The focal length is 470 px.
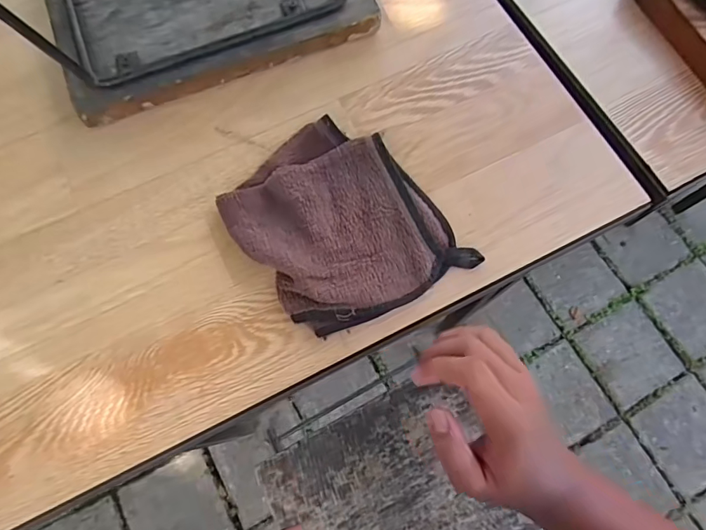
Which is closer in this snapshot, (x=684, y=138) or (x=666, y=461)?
(x=684, y=138)

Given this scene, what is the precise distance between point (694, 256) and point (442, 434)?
1.278 m

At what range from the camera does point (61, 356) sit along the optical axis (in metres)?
0.382

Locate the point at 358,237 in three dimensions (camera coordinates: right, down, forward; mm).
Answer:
(5, -23, 399)

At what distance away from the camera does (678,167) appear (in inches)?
17.35

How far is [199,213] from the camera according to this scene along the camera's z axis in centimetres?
41.9

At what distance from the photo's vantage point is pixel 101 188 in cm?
43.6

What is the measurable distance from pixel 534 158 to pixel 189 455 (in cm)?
98.3

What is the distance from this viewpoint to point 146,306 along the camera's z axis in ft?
1.302

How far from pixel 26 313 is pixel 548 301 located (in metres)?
1.097

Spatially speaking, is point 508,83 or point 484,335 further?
point 508,83

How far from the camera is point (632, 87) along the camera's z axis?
18.30 inches

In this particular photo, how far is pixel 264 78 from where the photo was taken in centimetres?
46.4

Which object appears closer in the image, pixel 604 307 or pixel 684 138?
pixel 684 138

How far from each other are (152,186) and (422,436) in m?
0.438

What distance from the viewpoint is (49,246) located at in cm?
41.8

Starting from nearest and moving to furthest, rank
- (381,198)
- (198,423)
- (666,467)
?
(198,423), (381,198), (666,467)

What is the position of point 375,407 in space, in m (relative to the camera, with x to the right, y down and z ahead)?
(0.029, 0.185, 0.618)

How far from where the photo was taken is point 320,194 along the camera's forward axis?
0.412 m

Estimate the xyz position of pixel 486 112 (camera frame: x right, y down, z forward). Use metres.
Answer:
(0.128, -0.146, 0.454)

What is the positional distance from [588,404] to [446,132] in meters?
0.921

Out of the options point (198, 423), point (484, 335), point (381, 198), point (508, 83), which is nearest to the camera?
point (484, 335)

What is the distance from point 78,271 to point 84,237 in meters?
0.032
